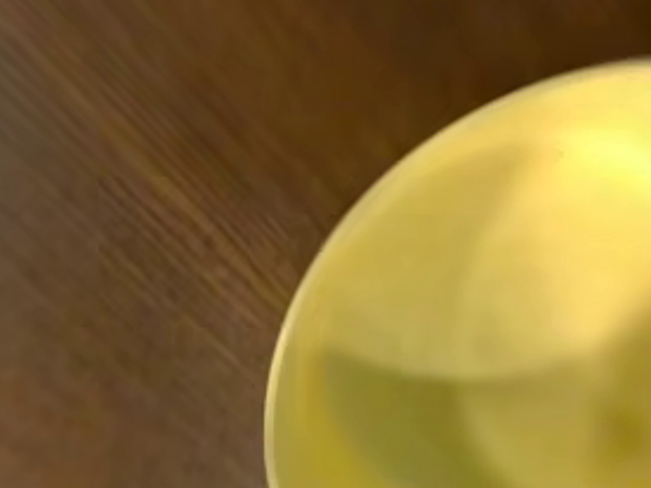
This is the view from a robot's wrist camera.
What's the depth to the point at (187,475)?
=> 18.1 centimeters
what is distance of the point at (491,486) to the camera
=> 18.5 centimeters
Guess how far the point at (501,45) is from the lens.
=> 17.0 centimeters
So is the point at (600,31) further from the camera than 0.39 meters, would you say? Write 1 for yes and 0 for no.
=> 0
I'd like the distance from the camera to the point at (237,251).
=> 17.1 centimeters
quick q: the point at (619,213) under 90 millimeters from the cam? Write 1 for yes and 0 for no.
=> 0
